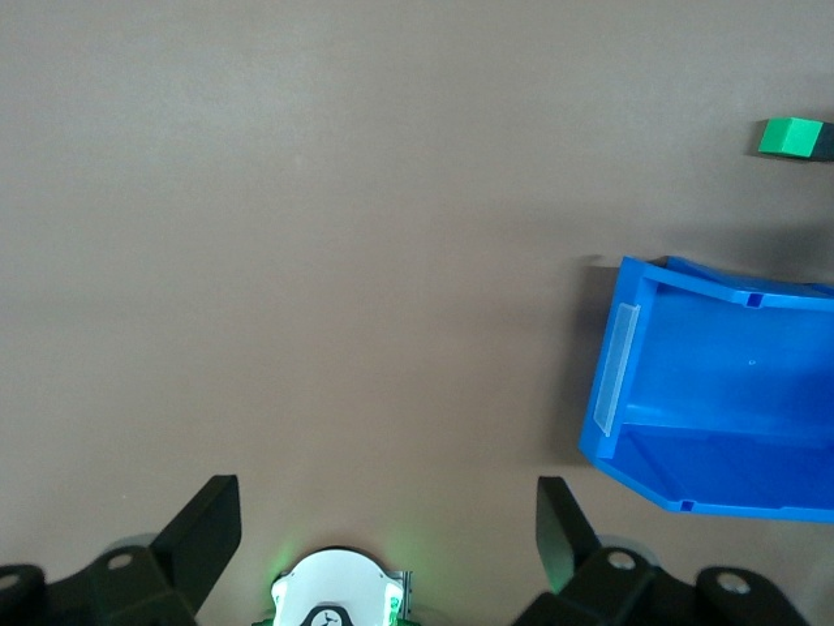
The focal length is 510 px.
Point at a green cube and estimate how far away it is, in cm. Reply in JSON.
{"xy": [792, 136], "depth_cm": 50.4}
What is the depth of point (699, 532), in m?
0.70
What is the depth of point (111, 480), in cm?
66.5
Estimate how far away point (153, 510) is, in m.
0.68
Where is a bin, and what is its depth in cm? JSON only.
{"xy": [613, 378], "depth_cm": 56.2}
